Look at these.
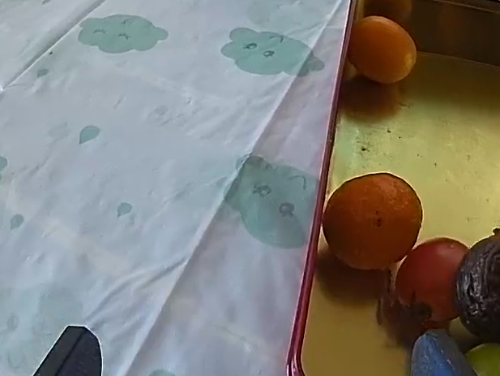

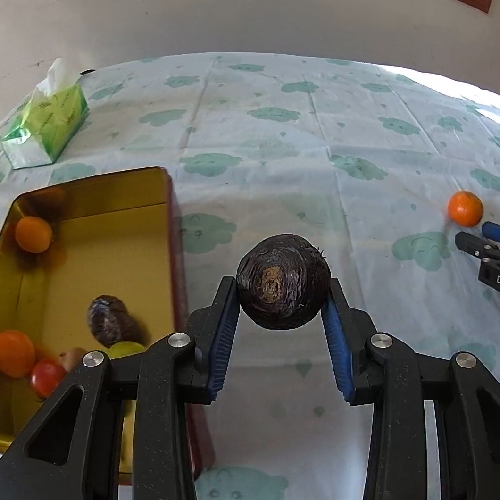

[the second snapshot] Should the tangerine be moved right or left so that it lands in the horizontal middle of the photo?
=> left
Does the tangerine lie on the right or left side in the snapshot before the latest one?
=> right
